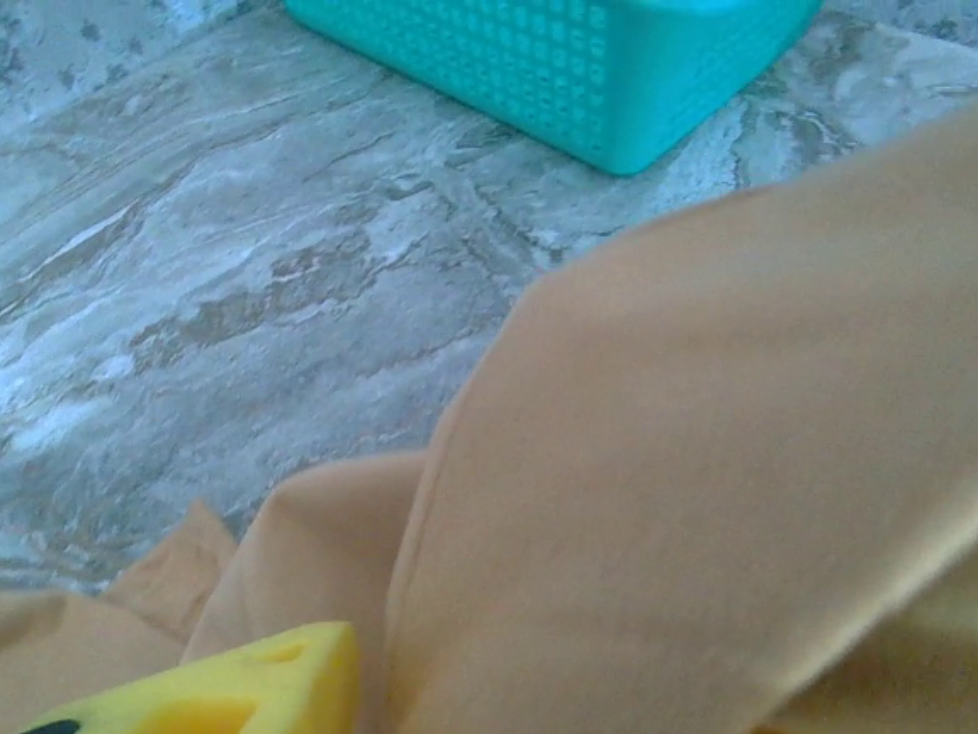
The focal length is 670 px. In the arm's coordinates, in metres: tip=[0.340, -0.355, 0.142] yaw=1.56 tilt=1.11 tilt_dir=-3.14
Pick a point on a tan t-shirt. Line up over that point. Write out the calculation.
Tan t-shirt: at (700, 476)
Spot straight below the gripper: (479, 659)
Gap right in the image ≈ 0.022 m
Gap up in the image ≈ 0.005 m
Image right, in the arm's axes = (cos(yaw), sin(yaw)) = (cos(1.56), sin(1.56)) = (0.011, 1.000)
Image up, in the arm's axes = (-sin(yaw), cos(yaw)) = (-1.000, 0.011)
Move = gap right × image right + gap up × image up = 0.022 × (0.011, 1.000) + 0.005 × (-1.000, 0.011) = (-0.005, 0.022) m
Goal = tip + move = (0.340, -0.355) + (-0.005, 0.022) = (0.335, -0.333) m
Length of the move = √((-0.005)² + 0.022²) = 0.023 m
Lined up before the move (within 0.02 m)? 0.023 ≥ 0.02, so no
